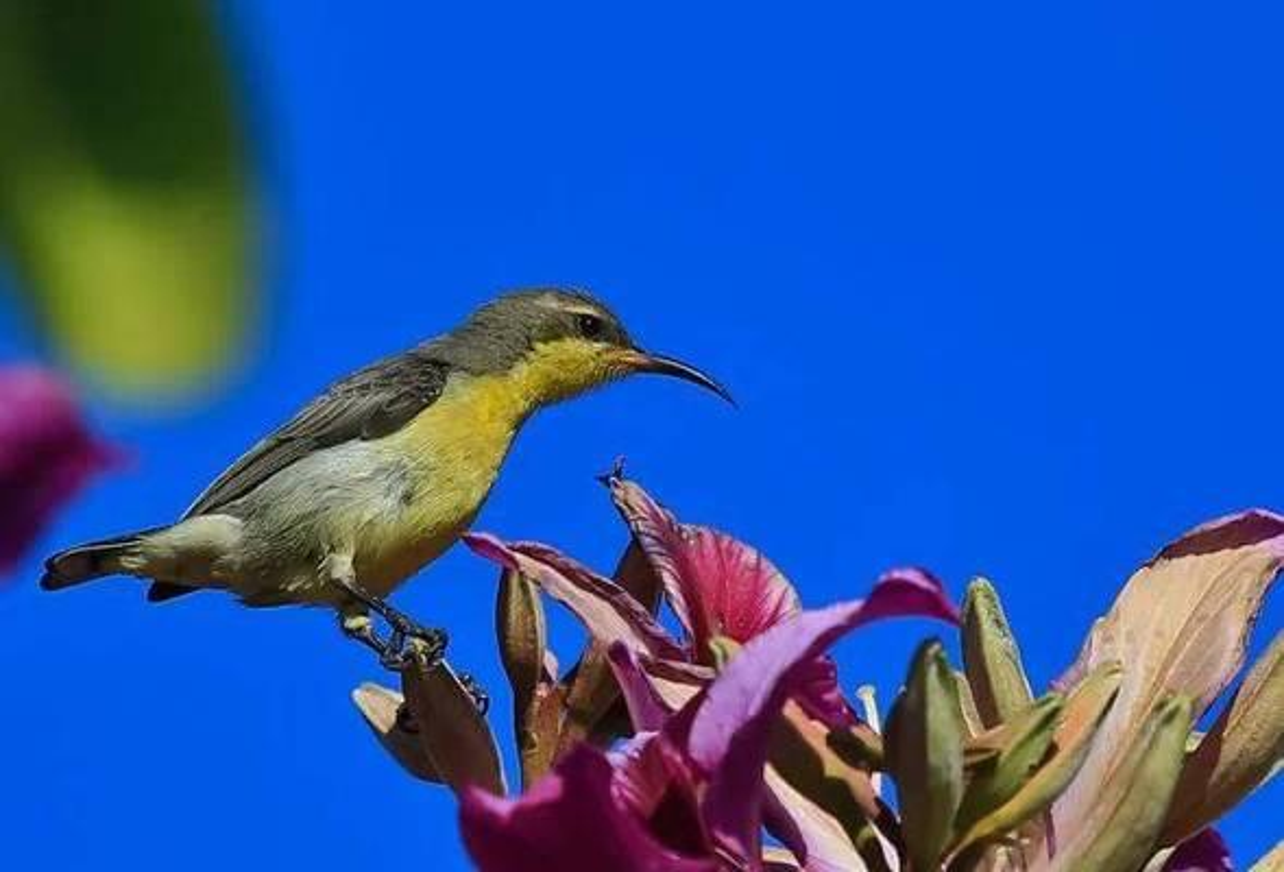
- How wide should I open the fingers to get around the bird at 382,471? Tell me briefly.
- 1.6 inches, roughly.
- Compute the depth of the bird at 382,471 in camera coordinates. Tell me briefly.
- About 16.4 inches from the camera.
